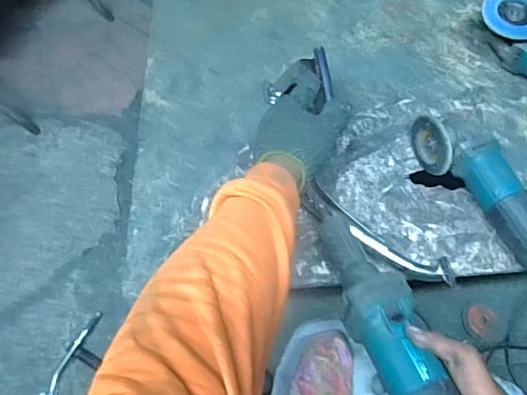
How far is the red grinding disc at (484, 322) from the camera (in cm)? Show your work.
Endpoints: (482, 305), (482, 338)
Real size ≈ 6.8 cm
Size in pixels = 338 − 305 = 33 px
Focal length ≈ 480 px
Depth = focal length × real size ÷ size in pixels = 480 × 6.8 ÷ 33 = 98.9 cm
